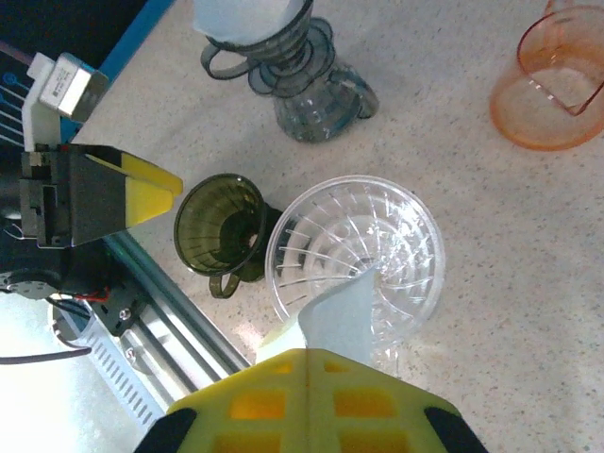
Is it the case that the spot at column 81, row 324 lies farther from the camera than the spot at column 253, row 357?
Yep
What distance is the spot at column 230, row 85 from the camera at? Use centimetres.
51.9 cm
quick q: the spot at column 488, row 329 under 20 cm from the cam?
Nope
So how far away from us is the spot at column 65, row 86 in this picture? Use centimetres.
26.1 cm
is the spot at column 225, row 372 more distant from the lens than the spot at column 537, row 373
Yep
